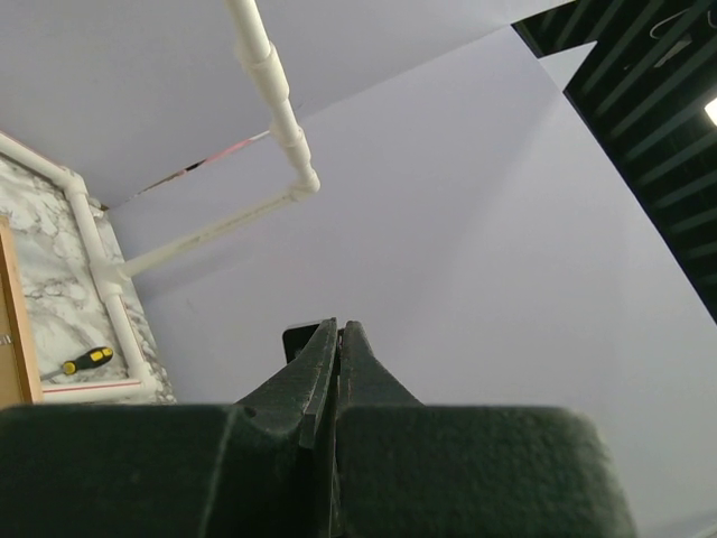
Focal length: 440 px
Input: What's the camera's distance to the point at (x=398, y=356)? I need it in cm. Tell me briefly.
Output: The distance from the camera to the point at (x=398, y=356) is 81.1 centimeters.
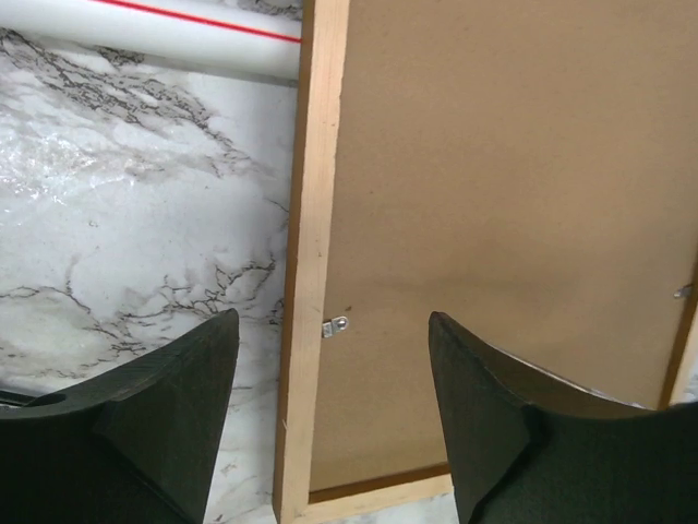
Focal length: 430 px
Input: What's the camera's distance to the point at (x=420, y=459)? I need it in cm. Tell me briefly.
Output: The distance from the camera to the point at (x=420, y=459) is 26.5 centimeters.
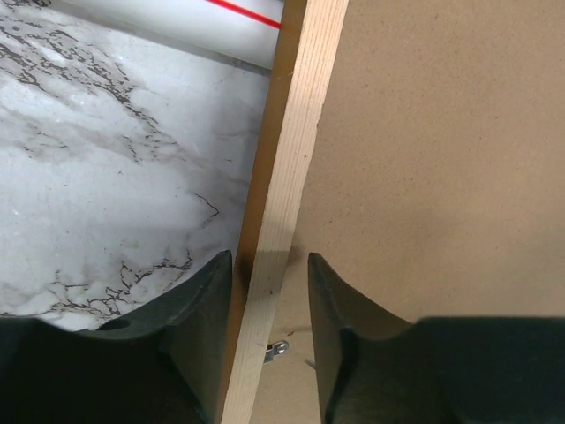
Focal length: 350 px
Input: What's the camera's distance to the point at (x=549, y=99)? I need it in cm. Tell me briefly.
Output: The distance from the camera to the point at (x=549, y=99) is 18.7 centimeters.
